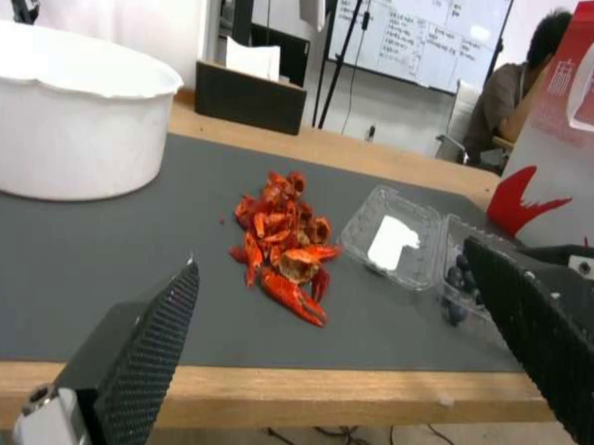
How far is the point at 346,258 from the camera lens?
0.37m

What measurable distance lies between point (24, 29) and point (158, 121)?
19.9 centimetres

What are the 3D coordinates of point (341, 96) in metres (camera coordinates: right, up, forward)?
(0.401, 0.855, 2.948)

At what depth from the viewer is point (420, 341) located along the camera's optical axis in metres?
0.29

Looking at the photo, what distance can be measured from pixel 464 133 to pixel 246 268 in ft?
7.07

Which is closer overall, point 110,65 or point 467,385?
point 467,385

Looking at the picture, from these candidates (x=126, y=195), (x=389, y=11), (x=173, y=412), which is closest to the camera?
(x=173, y=412)

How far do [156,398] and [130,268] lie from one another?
212mm

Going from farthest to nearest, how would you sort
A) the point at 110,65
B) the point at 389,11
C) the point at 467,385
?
the point at 389,11 → the point at 110,65 → the point at 467,385

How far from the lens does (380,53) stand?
265.6 centimetres

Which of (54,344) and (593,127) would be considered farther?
(593,127)

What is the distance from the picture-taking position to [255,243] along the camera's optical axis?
1.101 feet

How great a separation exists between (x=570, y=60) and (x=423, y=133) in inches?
114.35

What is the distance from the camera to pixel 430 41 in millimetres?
2696

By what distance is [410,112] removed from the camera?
312.5cm

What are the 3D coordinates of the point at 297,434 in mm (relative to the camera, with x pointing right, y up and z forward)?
(0, -540, 1080)

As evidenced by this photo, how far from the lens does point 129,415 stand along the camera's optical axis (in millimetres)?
75

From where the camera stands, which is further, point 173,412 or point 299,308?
point 299,308

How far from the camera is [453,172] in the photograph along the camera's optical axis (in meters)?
0.85

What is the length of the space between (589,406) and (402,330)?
231 mm

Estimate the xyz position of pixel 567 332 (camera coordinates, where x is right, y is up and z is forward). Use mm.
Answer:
(63, -19, 73)

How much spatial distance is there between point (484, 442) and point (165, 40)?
1.49 metres

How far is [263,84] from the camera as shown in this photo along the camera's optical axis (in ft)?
2.22
